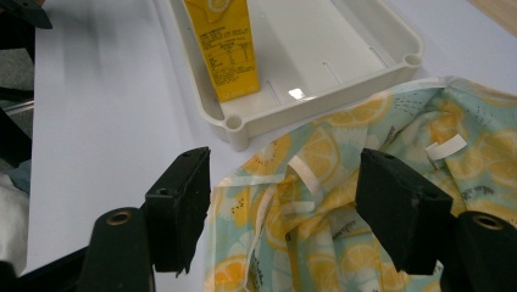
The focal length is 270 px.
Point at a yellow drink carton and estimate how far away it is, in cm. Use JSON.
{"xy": [220, 16], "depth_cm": 18.5}
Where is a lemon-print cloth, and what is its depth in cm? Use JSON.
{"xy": [293, 242], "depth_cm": 15.5}
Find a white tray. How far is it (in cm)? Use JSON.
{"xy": [339, 50], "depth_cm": 28.5}
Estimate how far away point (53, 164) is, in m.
0.24
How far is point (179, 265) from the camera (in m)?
0.07
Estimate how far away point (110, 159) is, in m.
0.24
